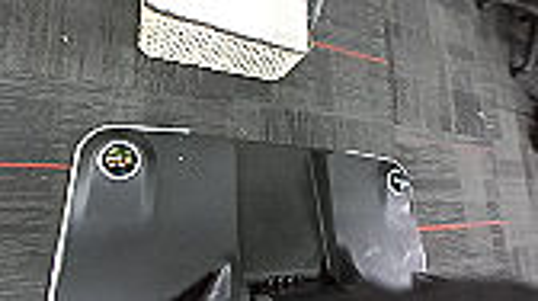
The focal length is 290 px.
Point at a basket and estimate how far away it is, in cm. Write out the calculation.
Position in the image: (225, 36)
Edges: (139, 40), (309, 40)
Span in pixels = 309 − 139 = 170 px
Physical span ≈ 40.2 cm
Distance = focal length × physical span / span in pixels = 290 × 40.2 / 170 = 68.6 cm
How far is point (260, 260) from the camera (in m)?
0.481
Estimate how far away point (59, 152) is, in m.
0.600
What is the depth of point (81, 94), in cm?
63.4
